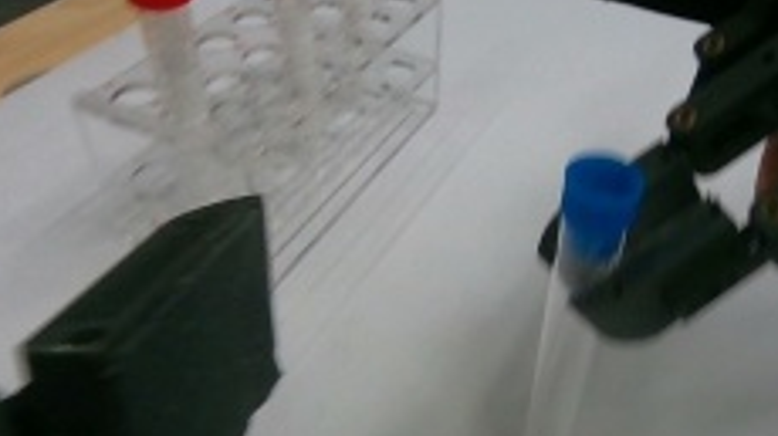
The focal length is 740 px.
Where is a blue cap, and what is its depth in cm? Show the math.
Location: (603, 194)
Edge pixels: (586, 254), (610, 155)
Apparent span = √((610 − 586)² + (254 − 155)²) = 102 px
Real span ≈ 2.2 cm
Depth = focal length × real span ÷ apparent span = 740 × 2.2 ÷ 102 = 16.0 cm
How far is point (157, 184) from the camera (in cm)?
30.2
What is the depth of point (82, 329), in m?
0.067
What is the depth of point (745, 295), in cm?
32.0
